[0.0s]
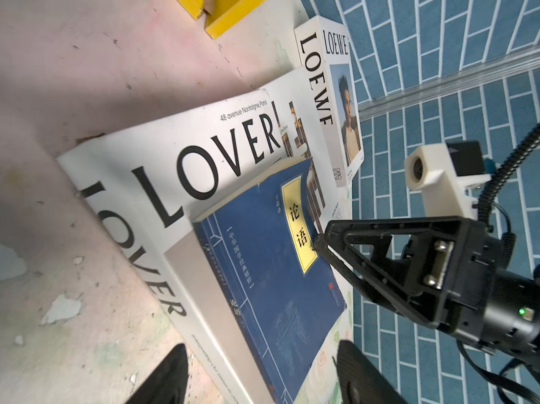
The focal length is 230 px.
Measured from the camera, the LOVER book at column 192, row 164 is 14.7 cm away.
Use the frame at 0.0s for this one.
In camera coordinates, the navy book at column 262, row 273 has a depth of 17.1 cm.
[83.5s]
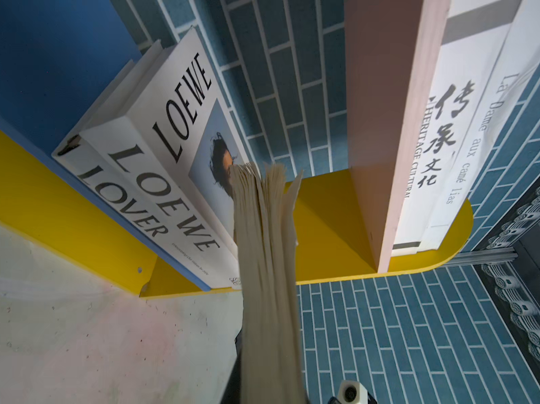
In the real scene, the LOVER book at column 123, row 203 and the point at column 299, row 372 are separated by 20.4 cm, point to point.
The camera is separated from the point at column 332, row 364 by 73.2 cm.
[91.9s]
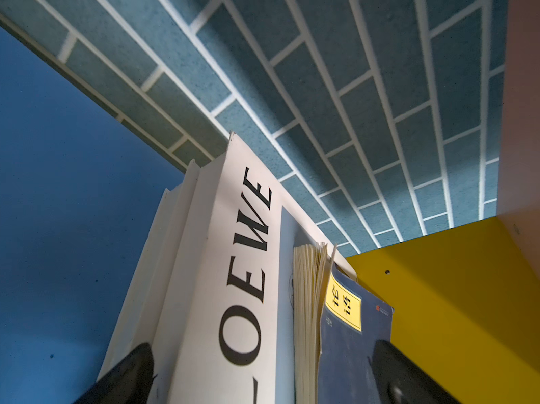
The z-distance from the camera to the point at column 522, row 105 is 16.4 cm.
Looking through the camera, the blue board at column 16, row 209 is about 12.2 cm away.
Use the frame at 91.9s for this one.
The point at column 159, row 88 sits 24.8 cm from the camera.
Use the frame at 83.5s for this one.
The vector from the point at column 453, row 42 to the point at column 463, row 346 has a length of 89.1 cm.
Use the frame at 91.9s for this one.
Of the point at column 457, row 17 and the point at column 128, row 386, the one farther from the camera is the point at column 457, row 17.
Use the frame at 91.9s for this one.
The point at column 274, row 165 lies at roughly 32.2 cm from the camera.
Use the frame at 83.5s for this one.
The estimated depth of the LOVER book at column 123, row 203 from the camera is 20.4 cm.
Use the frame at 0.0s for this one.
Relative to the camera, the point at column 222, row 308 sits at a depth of 15.1 cm.
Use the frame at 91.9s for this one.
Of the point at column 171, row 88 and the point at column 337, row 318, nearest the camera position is the point at column 337, row 318.
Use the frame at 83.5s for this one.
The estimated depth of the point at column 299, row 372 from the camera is 6.9 cm.
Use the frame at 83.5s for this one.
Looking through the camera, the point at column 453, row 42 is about 12.8 cm away.
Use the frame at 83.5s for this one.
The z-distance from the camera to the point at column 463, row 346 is 68.1 cm.
